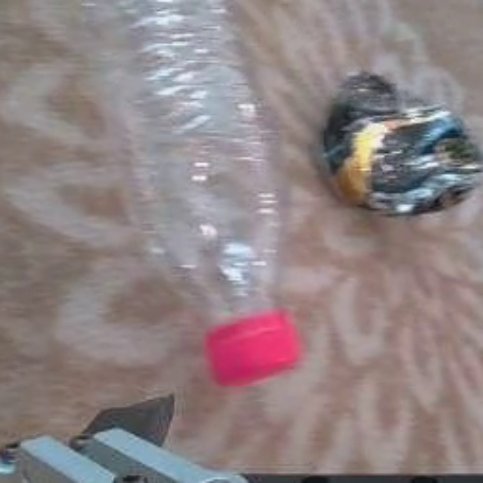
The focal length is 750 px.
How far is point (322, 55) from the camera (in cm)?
45.3
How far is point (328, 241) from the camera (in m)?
0.37
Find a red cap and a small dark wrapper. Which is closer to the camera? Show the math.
Red cap: pixel (252, 345), depth ~ 24.4 cm
Small dark wrapper: pixel (398, 152), depth ~ 40.0 cm
Compare the depths: 24.4 < 40.0
Closer: red cap
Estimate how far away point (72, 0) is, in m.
0.31
